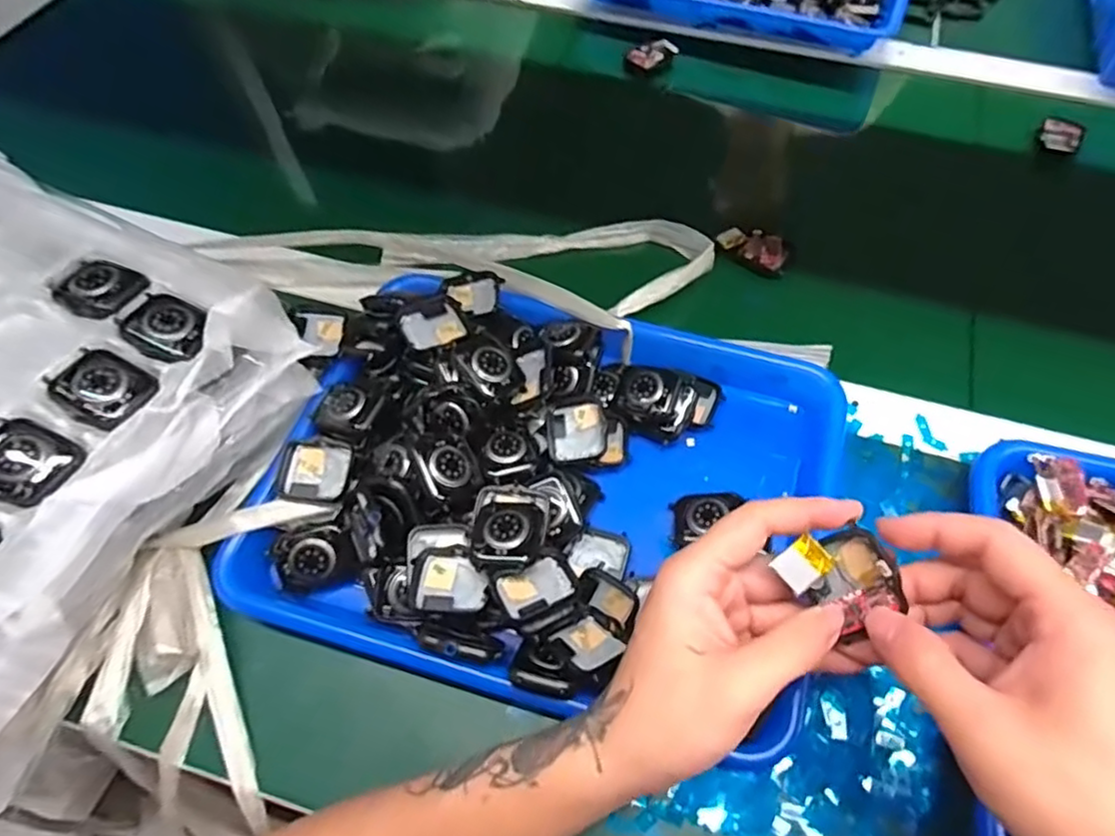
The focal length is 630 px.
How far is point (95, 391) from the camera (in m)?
0.335
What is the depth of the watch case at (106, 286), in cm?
37.0
